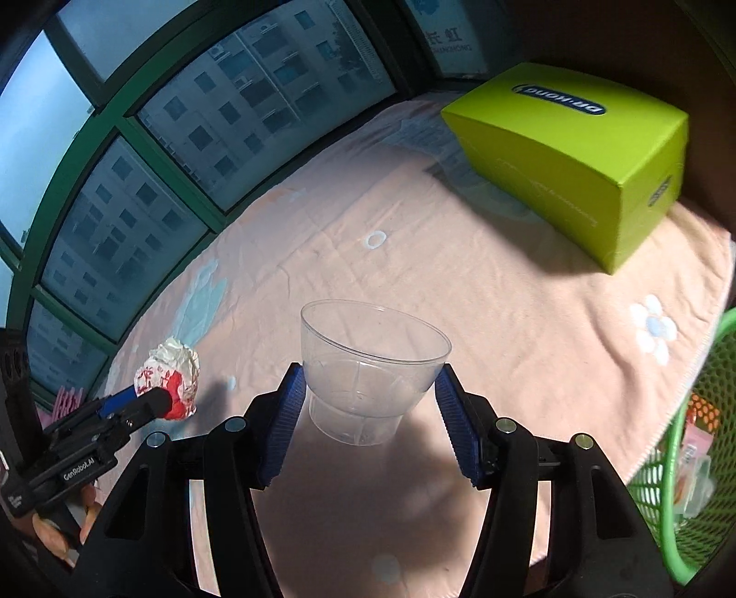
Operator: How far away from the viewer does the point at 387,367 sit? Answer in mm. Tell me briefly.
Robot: The point at 387,367 sits about 88 millimetres away.
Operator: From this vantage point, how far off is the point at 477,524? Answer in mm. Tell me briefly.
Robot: It's 114 millimetres away.
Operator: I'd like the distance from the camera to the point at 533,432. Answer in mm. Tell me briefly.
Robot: Roughly 131 millimetres from the viewpoint.
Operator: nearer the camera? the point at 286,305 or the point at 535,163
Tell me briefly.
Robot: Closer: the point at 535,163
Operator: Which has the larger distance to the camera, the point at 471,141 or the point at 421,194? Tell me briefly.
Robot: The point at 421,194 is deeper.
